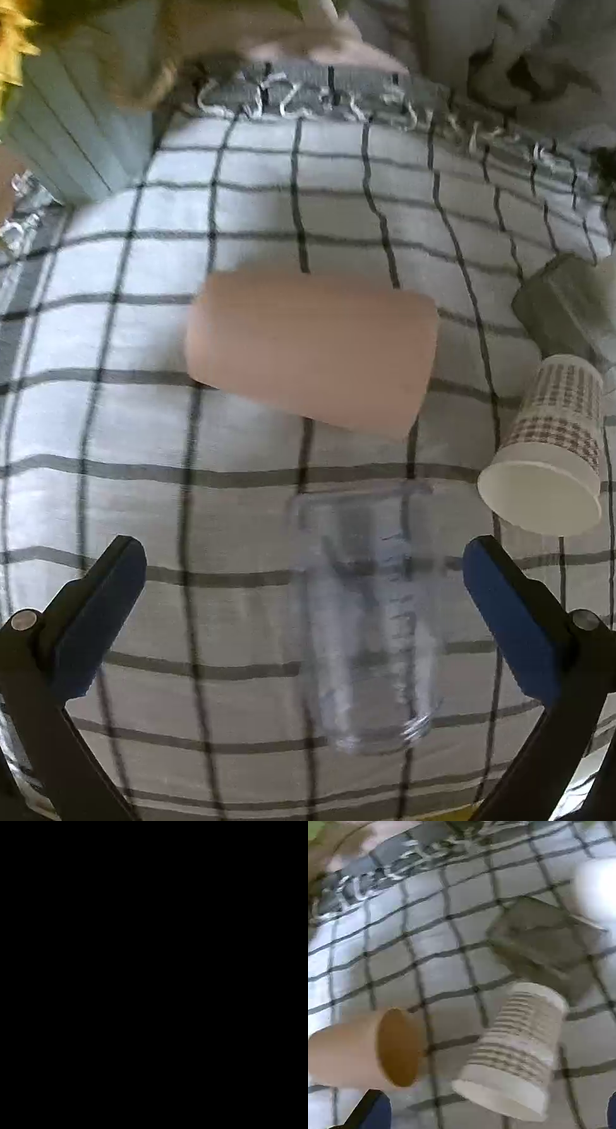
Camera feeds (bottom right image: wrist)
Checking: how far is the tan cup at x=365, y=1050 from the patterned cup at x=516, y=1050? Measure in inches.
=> 4.6 inches.
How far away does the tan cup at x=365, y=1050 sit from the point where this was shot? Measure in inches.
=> 9.2 inches.
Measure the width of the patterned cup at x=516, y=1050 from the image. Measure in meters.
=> 0.056 meters.
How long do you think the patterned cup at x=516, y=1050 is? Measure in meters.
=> 0.101 meters.
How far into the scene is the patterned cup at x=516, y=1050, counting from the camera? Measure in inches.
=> 8.3 inches.
